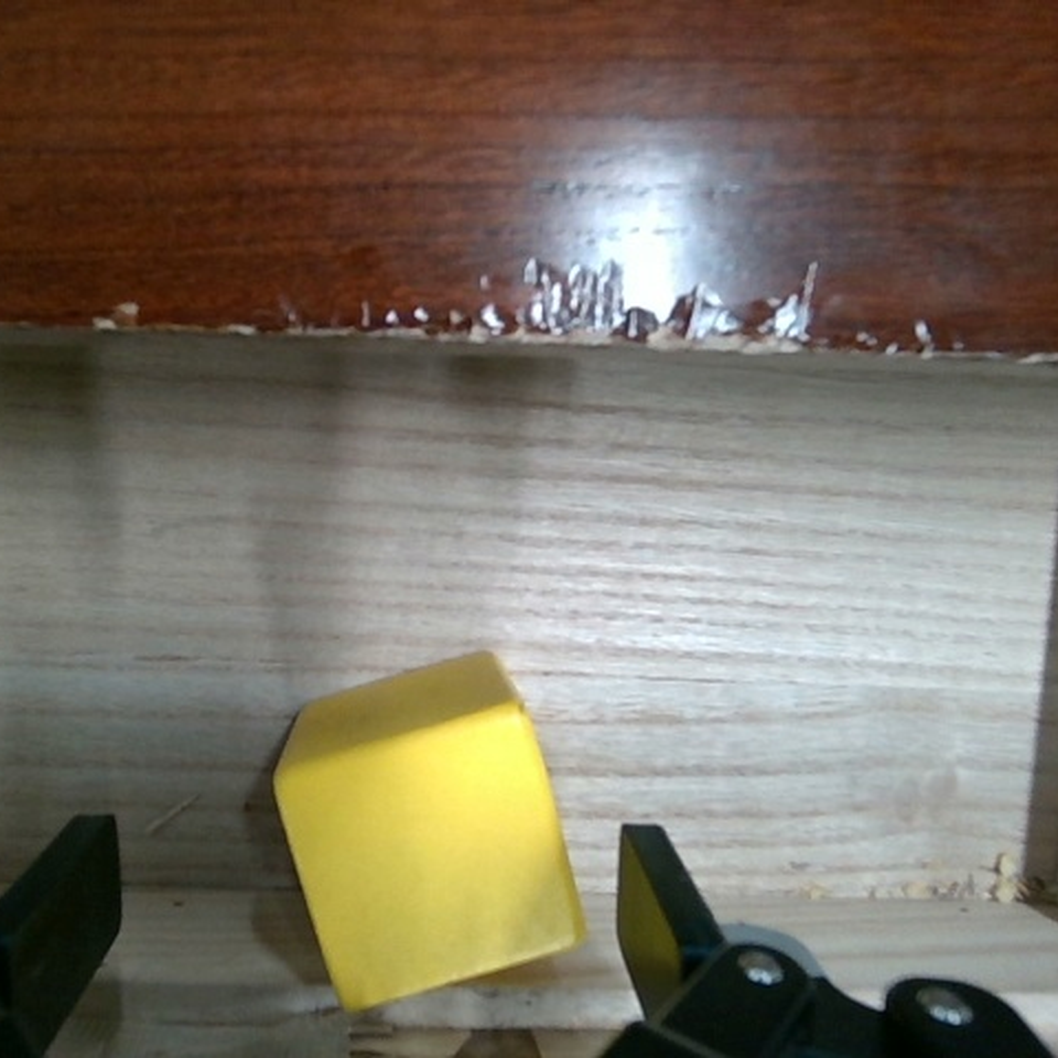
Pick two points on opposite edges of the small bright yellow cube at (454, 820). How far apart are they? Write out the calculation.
Physical size ≈ 4.8 cm
Edges: (298, 865), (552, 792)
Size in pixels = √((552 − 298)² + (865 − 792)²) = 264 px
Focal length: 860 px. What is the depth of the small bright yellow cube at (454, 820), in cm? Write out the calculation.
Distance = focal length × physical size / size in pixels = 860 × 4.8 / 264 = 15.6 cm
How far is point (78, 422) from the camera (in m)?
0.20
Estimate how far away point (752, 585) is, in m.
0.21
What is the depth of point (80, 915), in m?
0.13
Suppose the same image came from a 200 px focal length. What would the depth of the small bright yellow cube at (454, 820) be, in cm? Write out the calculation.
Distance = focal length × physical size / size in pixels = 200 × 4.8 / 264 = 3.6 cm
